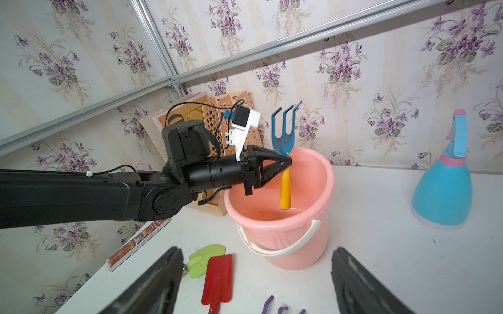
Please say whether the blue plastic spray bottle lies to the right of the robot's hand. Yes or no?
yes
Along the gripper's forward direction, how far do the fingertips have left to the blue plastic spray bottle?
0.213m
